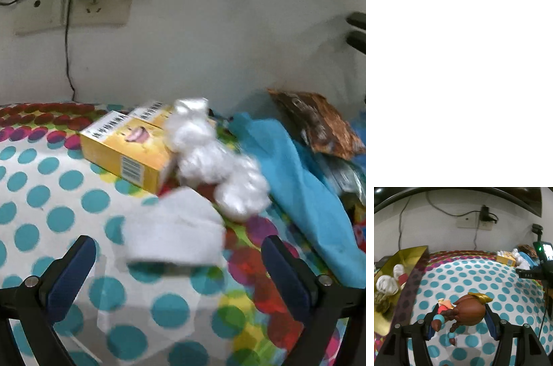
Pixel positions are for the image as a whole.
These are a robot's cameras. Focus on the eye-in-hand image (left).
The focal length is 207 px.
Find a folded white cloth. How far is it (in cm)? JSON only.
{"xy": [173, 236], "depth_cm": 10.9}
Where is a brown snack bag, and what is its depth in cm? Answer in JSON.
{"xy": [317, 125], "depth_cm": 19.0}
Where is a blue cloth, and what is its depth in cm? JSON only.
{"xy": [307, 192], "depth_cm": 15.4}
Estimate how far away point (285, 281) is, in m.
0.075
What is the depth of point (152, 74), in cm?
25.1
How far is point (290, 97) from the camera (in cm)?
22.7
